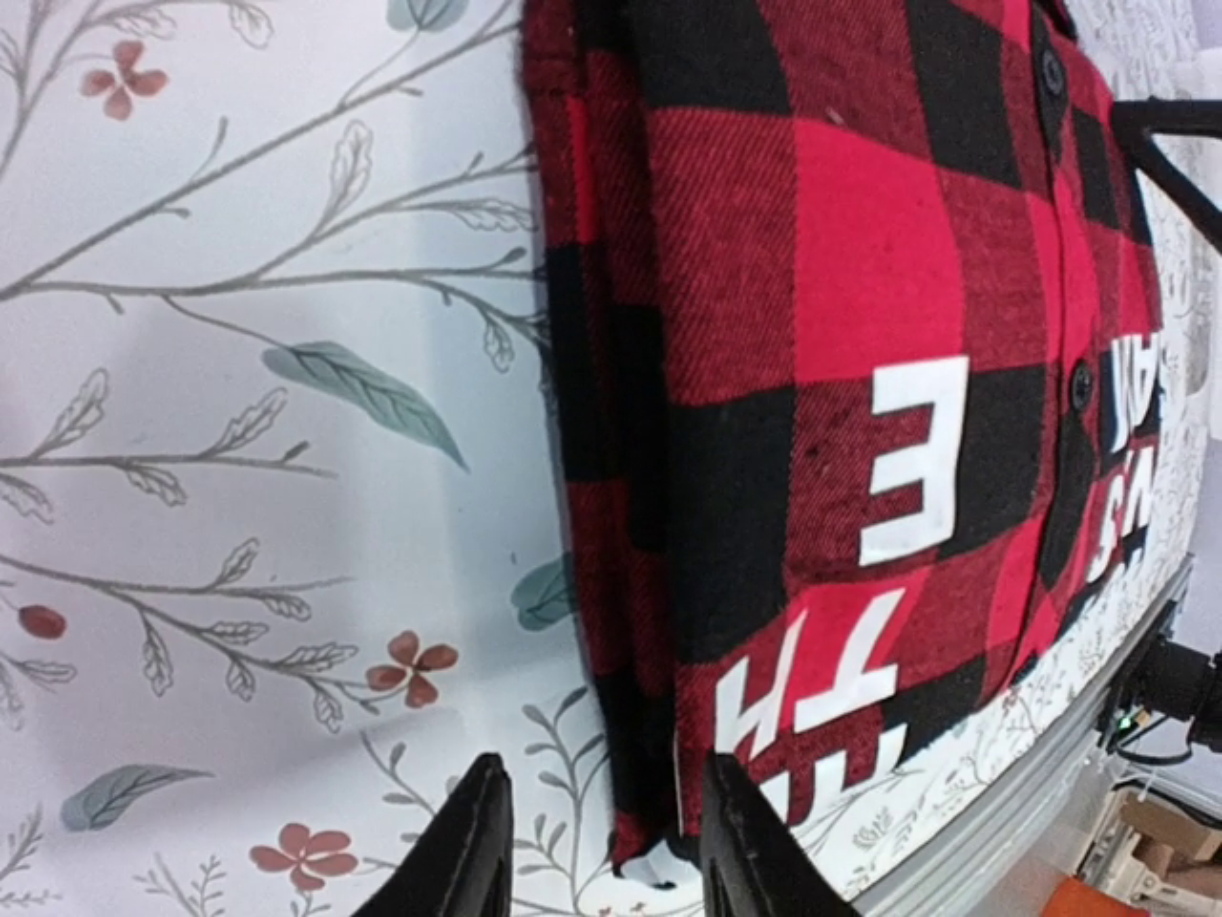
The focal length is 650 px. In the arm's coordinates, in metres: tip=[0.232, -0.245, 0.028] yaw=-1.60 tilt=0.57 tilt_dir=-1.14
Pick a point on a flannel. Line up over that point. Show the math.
Flannel: at (854, 285)
Going straight down, the gripper lands at: (537, 701)
Error right in the picture ≈ 0.040 m
Error up in the picture ≈ 0.075 m
Picture right, in the arm's axes = (cos(yaw), sin(yaw)) = (cos(-1.60), sin(-1.60)) = (-0.029, -1.000)
Picture up, in the arm's axes = (-sin(yaw), cos(yaw)) = (1.000, -0.029)
Move = error right · picture right + error up · picture up = 0.040 · (-0.029, -1.000) + 0.075 · (1.000, -0.029) = (0.074, -0.042) m
Target = tip + move = (0.232, -0.245) + (0.074, -0.042) = (0.306, -0.287) m
Distance to move = √(0.074² + (-0.042)²) = 0.085 m
Lined up already (within 0.02 m)? 0.085 ≥ 0.02, so no
